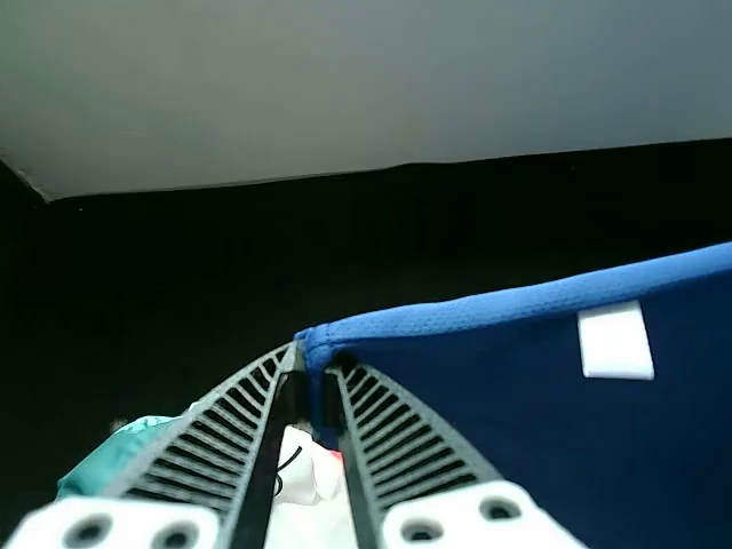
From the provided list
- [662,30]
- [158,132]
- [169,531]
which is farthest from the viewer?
[158,132]

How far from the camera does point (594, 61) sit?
35.7cm

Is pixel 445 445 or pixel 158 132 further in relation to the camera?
pixel 158 132

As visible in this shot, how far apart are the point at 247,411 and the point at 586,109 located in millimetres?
389

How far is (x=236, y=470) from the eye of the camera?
0.279ft

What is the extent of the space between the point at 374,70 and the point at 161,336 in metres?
0.28

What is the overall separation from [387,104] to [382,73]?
3.2 centimetres

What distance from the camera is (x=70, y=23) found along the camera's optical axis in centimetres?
40.1

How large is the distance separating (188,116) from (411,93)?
8.26 inches

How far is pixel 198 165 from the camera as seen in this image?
55.0 cm

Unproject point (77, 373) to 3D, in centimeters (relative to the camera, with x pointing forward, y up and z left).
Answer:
(44.5, -9.1, 23.5)

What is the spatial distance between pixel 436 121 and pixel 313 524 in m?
0.32

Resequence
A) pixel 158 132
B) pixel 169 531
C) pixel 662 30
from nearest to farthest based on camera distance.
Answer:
pixel 169 531, pixel 662 30, pixel 158 132

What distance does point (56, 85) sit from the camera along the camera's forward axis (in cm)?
46.8

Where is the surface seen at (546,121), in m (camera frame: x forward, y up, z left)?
(0.418, 0.115, -0.154)

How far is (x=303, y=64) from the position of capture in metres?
0.41

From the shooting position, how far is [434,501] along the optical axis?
0.244 feet

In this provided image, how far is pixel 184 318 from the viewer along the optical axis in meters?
0.45

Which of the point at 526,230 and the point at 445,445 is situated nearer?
the point at 445,445

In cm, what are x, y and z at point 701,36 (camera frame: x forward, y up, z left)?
(32.4, 14.4, -21.8)

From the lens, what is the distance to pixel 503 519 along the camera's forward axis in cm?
7.4
